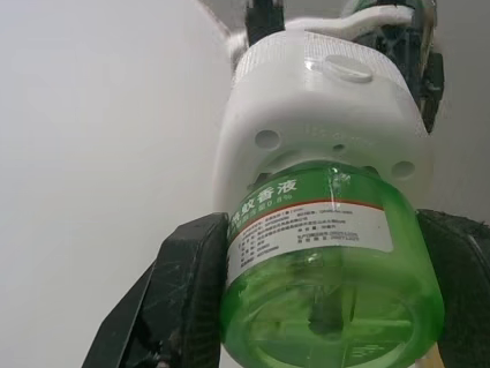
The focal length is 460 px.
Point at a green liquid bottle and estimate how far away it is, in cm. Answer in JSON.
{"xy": [333, 301], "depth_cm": 7.5}
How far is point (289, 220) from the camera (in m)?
0.076
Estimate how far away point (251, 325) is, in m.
0.079
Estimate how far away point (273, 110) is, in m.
0.091
